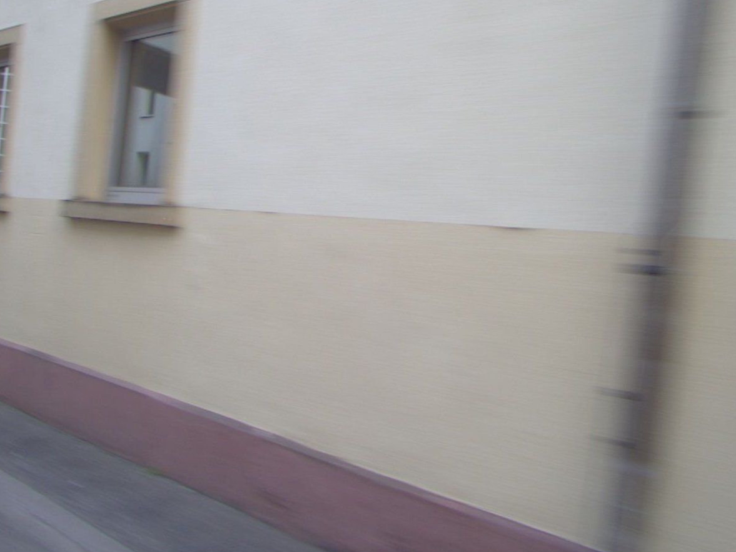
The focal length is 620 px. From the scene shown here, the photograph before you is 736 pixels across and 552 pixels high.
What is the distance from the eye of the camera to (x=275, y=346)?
3.77 metres

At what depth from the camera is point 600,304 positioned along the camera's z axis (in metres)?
2.70

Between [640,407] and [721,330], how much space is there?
1.37 ft

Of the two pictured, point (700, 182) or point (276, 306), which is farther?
point (276, 306)

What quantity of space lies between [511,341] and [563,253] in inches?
18.0

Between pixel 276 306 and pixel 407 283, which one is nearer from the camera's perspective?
pixel 407 283

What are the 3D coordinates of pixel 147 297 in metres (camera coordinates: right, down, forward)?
(-1.64, 0.15, 4.57)

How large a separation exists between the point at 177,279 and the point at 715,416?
3.38 m

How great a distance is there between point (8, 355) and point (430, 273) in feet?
14.5

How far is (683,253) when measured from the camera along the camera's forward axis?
7.96 feet

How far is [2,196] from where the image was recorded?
593 cm

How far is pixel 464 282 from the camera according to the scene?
306cm

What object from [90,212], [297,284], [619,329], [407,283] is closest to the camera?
[619,329]

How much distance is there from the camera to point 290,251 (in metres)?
3.77

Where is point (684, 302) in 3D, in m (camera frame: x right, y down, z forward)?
(1.27, 0.11, 2.50)

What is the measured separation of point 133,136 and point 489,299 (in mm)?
3886

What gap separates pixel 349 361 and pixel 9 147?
448cm

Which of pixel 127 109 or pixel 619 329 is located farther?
pixel 127 109

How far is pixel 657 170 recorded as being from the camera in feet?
8.55

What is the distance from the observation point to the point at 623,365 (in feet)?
8.53

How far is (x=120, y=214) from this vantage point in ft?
15.4

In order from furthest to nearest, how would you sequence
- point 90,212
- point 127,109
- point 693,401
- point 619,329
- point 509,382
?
point 127,109, point 90,212, point 509,382, point 619,329, point 693,401

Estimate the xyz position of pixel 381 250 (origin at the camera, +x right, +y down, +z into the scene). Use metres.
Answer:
(0.07, -0.13, 3.36)
